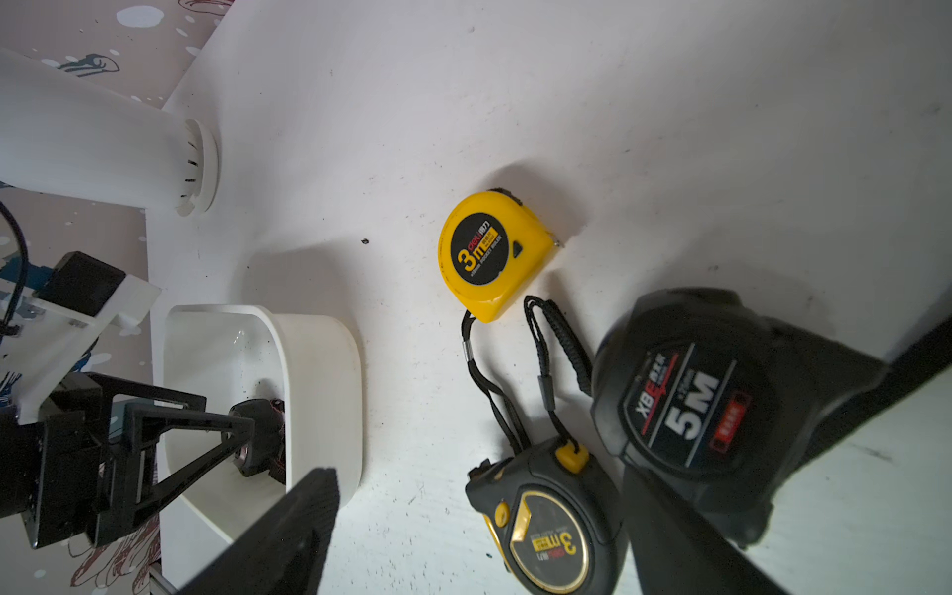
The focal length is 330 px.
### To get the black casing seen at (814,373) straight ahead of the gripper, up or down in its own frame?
Move up.

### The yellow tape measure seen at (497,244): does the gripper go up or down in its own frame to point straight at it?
You'd move up.

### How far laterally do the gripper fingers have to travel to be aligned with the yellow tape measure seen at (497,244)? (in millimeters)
About 9 millimetres to the right, I think.

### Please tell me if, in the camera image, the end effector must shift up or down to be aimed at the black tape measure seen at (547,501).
Shift down.

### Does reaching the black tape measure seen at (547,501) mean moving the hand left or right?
That's right.

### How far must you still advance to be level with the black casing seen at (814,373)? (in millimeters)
Around 17 millimetres to go.

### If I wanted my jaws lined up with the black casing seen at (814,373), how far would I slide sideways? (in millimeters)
Should be 100 millimetres to the right.

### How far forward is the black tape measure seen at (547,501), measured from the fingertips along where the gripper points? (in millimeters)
Roughly 31 millimetres.

